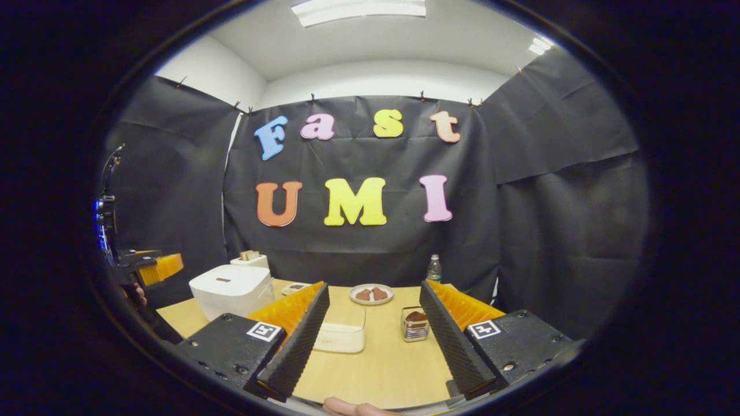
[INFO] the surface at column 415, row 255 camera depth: 100 centimeters.
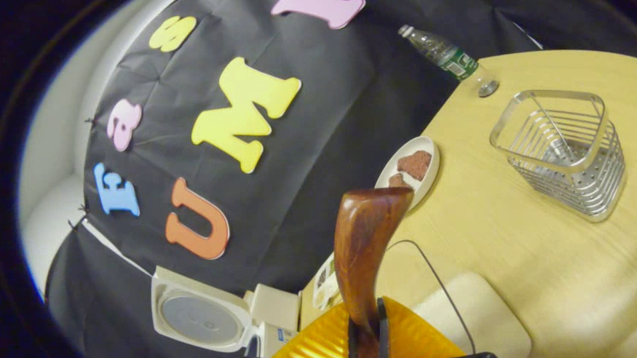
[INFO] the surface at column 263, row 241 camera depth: 78 centimeters.
